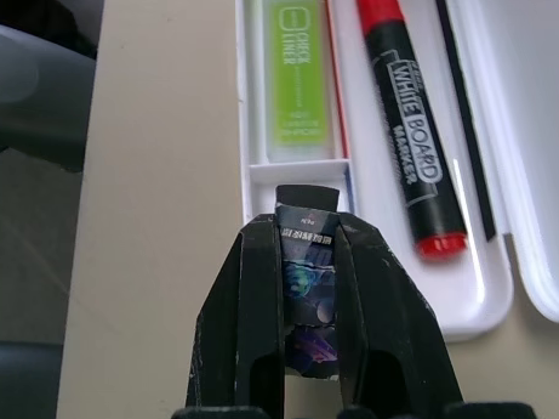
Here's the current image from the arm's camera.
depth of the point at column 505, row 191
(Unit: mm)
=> 165 millimeters
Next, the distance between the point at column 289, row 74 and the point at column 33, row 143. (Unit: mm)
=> 272 millimeters
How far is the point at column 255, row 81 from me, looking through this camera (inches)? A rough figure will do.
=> 8 inches
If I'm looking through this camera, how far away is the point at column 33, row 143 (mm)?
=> 370 millimeters
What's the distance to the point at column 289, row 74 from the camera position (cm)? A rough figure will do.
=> 18 centimeters
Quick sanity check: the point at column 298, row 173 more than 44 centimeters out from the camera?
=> no
